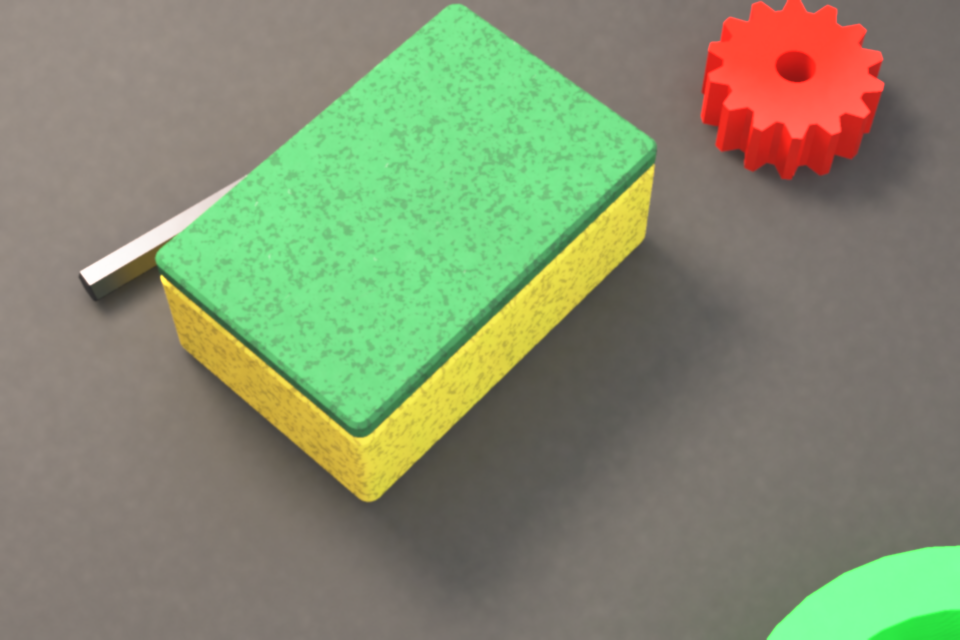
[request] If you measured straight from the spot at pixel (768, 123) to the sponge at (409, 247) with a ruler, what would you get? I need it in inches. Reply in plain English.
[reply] Somewhere around 3.7 inches.
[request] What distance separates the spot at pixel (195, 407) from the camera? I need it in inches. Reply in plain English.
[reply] Maybe 15.4 inches.
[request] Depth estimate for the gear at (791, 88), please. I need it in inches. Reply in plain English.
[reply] About 16.3 inches from the camera.
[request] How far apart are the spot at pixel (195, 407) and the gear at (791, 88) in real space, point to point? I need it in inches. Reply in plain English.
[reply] I'd say 6.1 inches.
